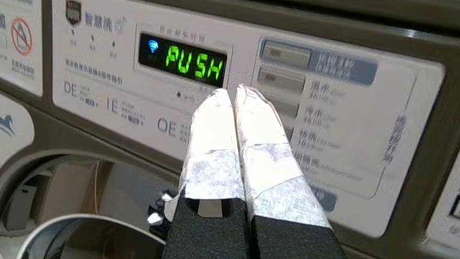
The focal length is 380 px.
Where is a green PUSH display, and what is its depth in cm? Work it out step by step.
Pixel: (182, 60)
Edge pixels: (177, 75), (185, 44)
Size in pixels = sqrt((185 - 177)**2 + (75 - 44)**2) = 32 px
Physical size ~ 2.3 cm
Distance = focal length * physical size / size in pixels = 380 * 2.3 / 32 = 27.3 cm
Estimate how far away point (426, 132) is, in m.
0.20
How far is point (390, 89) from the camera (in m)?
0.20
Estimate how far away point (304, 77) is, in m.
0.22
